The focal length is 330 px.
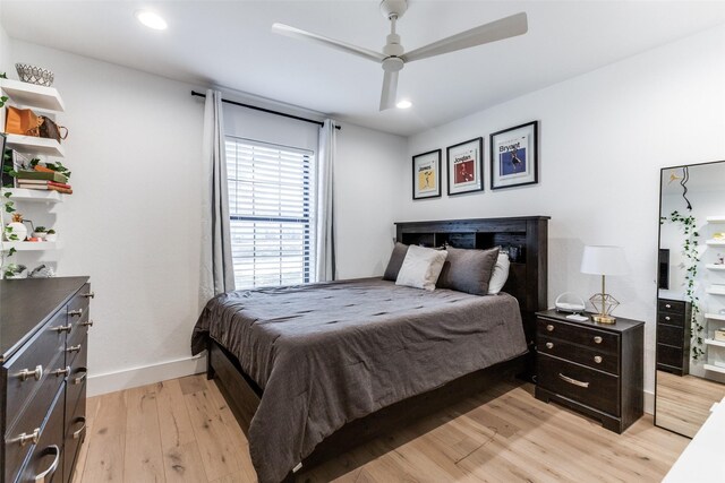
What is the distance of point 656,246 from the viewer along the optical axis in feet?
7.54

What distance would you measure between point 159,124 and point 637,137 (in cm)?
381

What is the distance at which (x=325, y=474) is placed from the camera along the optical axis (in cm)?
173

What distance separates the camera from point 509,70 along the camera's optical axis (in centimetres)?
265

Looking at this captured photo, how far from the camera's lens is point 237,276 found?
3.21m

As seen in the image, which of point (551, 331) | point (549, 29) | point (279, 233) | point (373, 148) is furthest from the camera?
point (373, 148)

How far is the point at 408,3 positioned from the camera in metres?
1.87

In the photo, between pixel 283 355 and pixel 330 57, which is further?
pixel 330 57

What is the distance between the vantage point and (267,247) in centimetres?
340

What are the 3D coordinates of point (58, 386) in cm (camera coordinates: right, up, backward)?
(-115, -55, -124)

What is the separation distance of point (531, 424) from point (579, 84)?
2687mm

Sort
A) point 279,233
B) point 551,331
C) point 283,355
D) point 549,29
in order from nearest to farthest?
1. point 283,355
2. point 549,29
3. point 551,331
4. point 279,233

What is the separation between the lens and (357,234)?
3990 millimetres

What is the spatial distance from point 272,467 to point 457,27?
265cm

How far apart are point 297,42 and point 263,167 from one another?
137 centimetres

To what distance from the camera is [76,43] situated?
7.66ft

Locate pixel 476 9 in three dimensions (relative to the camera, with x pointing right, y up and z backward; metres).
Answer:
(0.67, 1.37, -1.92)

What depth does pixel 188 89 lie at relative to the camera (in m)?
2.94

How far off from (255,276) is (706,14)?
12.5 ft

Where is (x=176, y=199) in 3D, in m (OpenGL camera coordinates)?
(-1.64, 0.37, -2.87)

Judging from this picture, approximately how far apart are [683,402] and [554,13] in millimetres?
2585

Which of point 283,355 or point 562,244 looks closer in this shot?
point 283,355

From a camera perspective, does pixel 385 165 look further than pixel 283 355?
Yes
